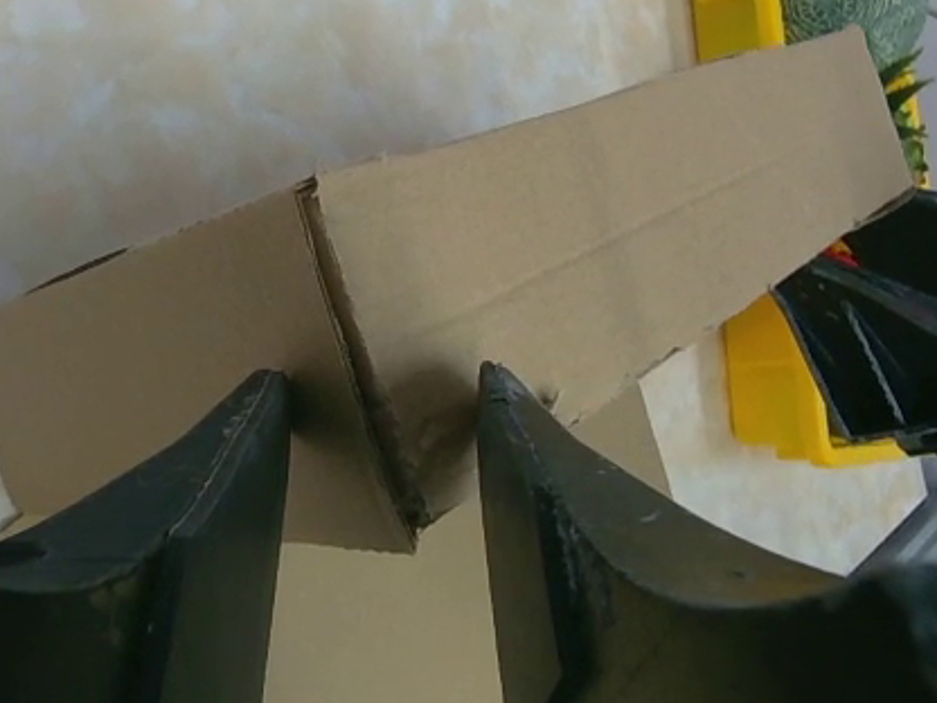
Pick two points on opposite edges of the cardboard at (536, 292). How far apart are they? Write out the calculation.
Actual size ≈ 31.1 cm
Opposite edges: (15, 500), (898, 149)
Size in pixels = sqrt((898 - 15)^2 + (500 - 149)^2) = 950 px
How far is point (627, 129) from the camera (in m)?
0.195
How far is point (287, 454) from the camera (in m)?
0.140
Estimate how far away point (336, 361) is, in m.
0.138
